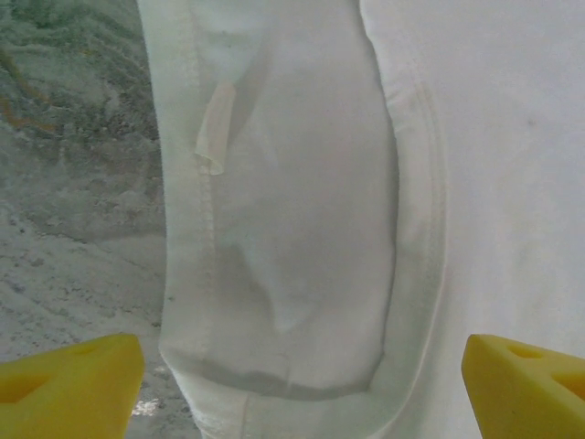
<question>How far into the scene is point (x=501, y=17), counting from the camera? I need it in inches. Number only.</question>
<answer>5.6</answer>
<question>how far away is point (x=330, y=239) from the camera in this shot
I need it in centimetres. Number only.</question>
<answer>13.4</answer>
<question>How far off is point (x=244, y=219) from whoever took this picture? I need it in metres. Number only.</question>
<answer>0.129</answer>
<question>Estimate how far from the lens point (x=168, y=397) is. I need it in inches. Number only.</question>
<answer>5.0</answer>
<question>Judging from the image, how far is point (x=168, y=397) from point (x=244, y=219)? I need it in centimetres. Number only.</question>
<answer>6.9</answer>
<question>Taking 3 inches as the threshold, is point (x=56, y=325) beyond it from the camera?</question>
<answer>Yes.</answer>
